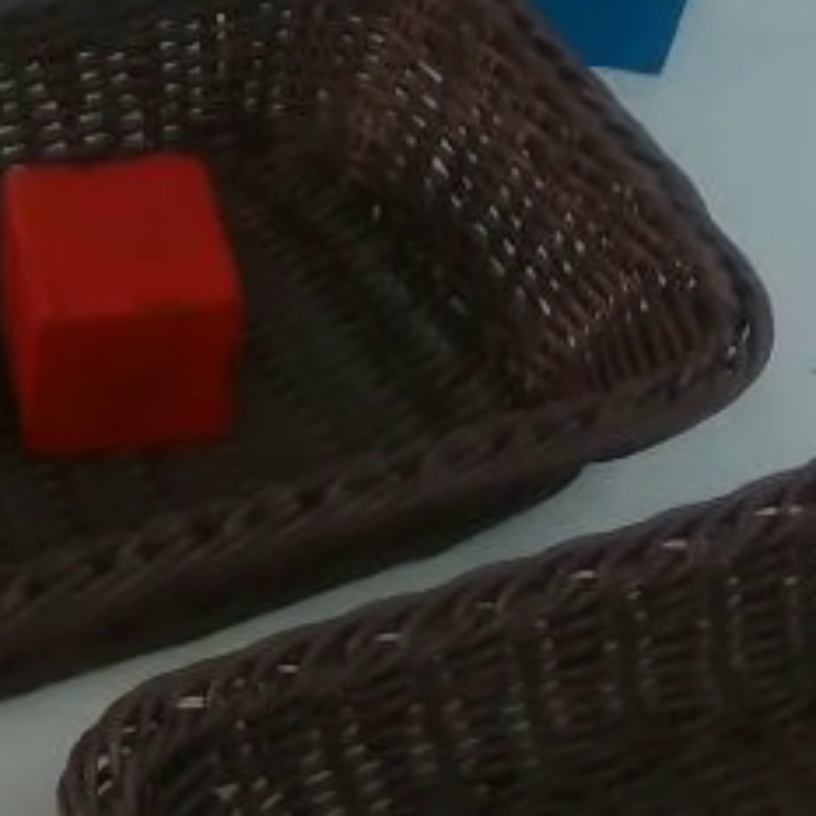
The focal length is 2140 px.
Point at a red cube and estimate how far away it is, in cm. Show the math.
Position in the image: (124, 299)
Opposite edges: (108, 162), (133, 448)
Span in the image = √((133 - 108)² + (448 - 162)²) = 287 px
True span ≈ 6.8 cm
Depth = focal length · true span / span in the image = 2140 · 6.8 / 287 = 50.7 cm
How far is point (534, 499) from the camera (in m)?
0.510
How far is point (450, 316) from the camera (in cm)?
56.1
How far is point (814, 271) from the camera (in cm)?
60.1
